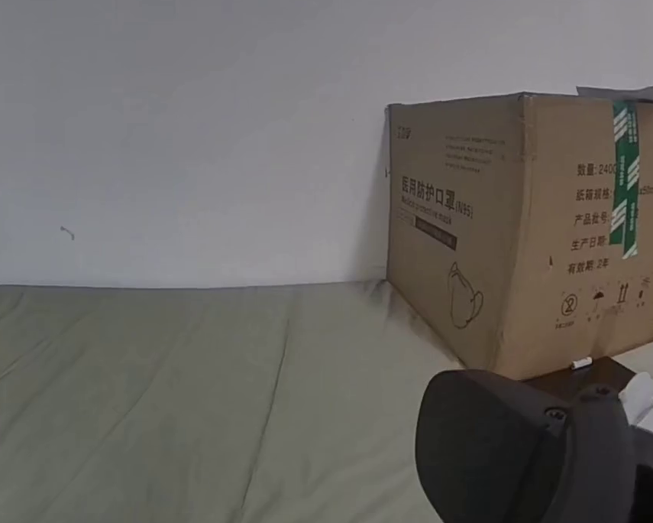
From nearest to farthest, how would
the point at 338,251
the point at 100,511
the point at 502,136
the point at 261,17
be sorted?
the point at 100,511
the point at 502,136
the point at 261,17
the point at 338,251

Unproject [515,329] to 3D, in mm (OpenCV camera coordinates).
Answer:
(343, 130, 755)

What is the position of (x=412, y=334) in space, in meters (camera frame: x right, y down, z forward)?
(0.199, 0.165, 0.988)

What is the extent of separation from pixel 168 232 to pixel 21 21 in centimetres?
76.6

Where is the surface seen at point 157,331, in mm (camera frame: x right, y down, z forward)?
(-366, 167, 921)

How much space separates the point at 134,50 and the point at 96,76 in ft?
0.43

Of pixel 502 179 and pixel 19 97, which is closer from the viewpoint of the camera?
pixel 502 179

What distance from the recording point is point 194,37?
1010mm

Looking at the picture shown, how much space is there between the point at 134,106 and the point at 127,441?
0.86m

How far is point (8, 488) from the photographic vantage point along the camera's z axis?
41.8cm

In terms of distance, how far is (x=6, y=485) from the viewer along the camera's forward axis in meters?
0.42

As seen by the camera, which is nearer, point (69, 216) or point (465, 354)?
point (465, 354)

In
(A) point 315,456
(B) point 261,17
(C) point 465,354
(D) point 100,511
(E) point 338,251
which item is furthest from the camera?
(E) point 338,251

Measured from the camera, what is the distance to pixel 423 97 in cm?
121.2

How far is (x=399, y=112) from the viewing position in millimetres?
1141

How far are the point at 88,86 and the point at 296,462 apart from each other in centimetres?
104.2

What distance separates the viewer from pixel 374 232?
51.07 inches

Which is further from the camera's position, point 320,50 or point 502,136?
point 320,50

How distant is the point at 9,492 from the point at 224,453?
0.30 m

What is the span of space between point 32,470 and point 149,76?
0.98 metres

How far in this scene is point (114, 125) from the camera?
1027mm

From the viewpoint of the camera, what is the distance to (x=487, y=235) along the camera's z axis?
0.79m

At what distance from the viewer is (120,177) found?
3.524 feet
